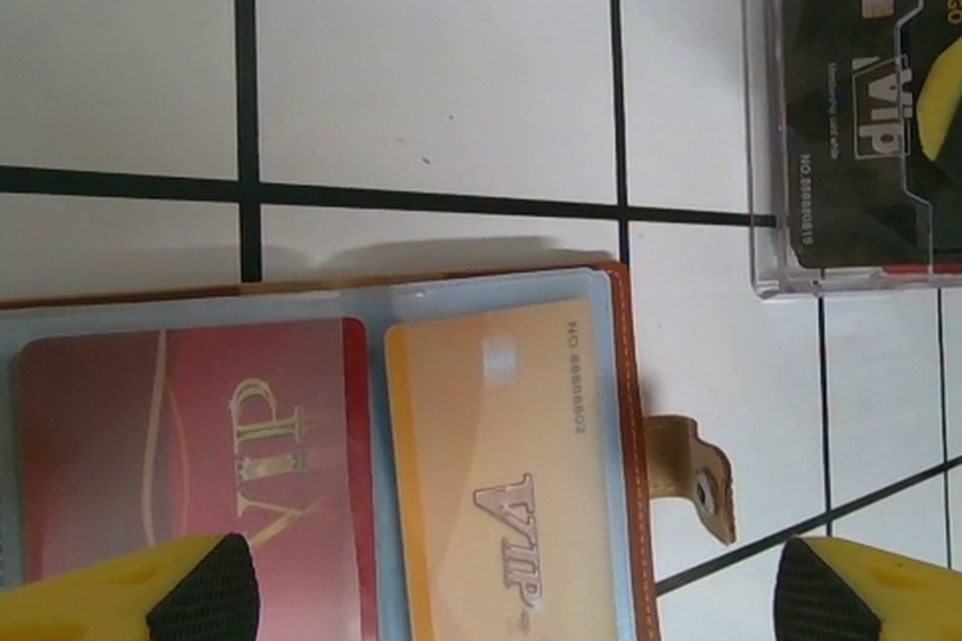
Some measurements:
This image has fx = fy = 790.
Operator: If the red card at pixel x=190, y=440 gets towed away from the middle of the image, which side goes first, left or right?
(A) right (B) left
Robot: B
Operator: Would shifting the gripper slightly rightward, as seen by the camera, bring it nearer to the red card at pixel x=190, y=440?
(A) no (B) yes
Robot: A
